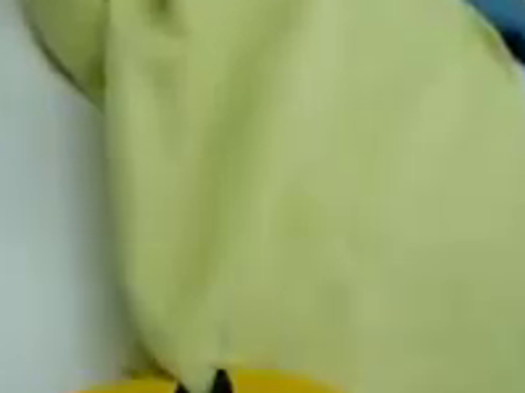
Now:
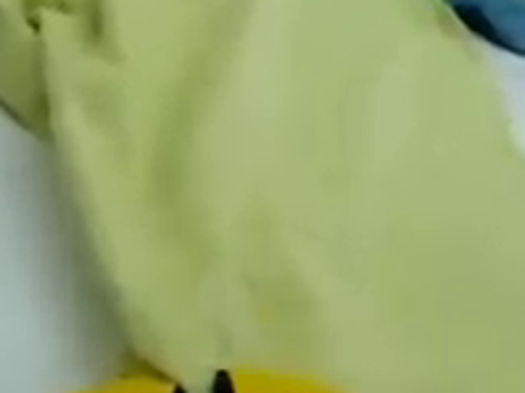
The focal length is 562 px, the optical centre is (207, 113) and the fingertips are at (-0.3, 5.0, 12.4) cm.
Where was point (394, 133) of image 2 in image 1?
[438, 146]
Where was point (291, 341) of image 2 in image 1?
[304, 344]
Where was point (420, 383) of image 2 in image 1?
out of view
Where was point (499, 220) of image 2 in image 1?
out of view
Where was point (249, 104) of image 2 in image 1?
[299, 98]
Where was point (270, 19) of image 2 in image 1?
[329, 19]
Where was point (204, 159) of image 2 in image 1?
[249, 149]
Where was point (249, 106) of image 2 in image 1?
[299, 101]
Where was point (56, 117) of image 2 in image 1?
[111, 88]
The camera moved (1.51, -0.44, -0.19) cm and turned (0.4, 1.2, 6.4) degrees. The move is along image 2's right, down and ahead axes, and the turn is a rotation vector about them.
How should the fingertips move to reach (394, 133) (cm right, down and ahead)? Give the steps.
Match in image 1: (438, 146)
Lens distortion: too large to triangulate
Depth by eye ≈ 23.2 cm
Right of the camera ≈ 8.0 cm
Down from the camera ≈ 0.9 cm
Offset = (right, down, depth) - fingertips = (8.0, 0.9, 23.2) - (-0.3, 5.0, 12.4) = (8.3, -4.1, 10.8) cm
Would the fingertips close on that exact spot? no
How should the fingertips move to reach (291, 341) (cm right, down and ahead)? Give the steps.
Match in image 1: (304, 344)
Lens distortion: too large to triangulate
Depth by eye ≈ 14.0 cm
Right of the camera ≈ 2.2 cm
Down from the camera ≈ 6.1 cm
Offset = (right, down, depth) - fingertips = (2.2, 6.1, 14.0) - (-0.3, 5.0, 12.4) = (2.5, 1.1, 1.6) cm
Would the fingertips close on that exact spot? no
